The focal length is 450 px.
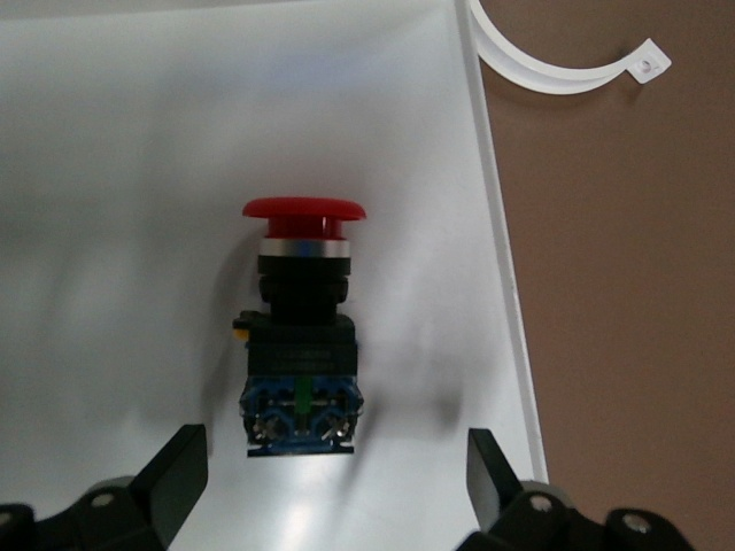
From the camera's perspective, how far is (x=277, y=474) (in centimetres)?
15.9

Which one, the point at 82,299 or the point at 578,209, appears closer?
the point at 82,299

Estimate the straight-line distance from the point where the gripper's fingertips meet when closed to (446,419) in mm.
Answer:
40

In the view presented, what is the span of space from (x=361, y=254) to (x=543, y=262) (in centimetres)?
19.8

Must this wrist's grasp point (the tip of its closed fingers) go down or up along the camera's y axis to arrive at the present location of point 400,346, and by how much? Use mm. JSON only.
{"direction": "up", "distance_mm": 34}

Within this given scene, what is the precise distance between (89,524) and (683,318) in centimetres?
37.7

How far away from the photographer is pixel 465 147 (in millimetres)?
170

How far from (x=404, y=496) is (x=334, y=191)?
11.7 cm

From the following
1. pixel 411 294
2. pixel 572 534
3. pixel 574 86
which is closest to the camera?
pixel 572 534

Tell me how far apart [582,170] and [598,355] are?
0.135 metres

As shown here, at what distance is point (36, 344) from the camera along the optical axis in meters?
0.149

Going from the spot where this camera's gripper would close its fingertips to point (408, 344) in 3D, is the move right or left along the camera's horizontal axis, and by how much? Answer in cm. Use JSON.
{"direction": "right", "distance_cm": 2.5}

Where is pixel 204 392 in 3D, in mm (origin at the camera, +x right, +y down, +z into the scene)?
(-58, 40, 156)

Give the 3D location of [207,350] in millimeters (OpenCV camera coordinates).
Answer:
(-57, 26, 156)

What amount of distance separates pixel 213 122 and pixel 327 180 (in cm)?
4.6

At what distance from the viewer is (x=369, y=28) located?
166 millimetres

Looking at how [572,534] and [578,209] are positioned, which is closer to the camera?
[572,534]

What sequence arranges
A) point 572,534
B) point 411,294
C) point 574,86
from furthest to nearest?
point 574,86 > point 411,294 > point 572,534

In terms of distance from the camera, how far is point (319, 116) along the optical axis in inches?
6.43

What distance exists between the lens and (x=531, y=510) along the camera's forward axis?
0.102m

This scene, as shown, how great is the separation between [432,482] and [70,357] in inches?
5.37

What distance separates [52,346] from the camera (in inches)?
5.89

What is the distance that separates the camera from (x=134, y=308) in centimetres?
15.3

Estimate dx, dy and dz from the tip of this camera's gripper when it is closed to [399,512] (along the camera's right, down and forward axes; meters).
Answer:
(0.022, 0.028, 0.001)

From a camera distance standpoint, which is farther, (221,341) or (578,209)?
(578,209)

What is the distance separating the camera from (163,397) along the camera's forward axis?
0.505 ft

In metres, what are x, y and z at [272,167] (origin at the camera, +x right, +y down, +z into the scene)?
(-0.035, -0.040, 0.161)
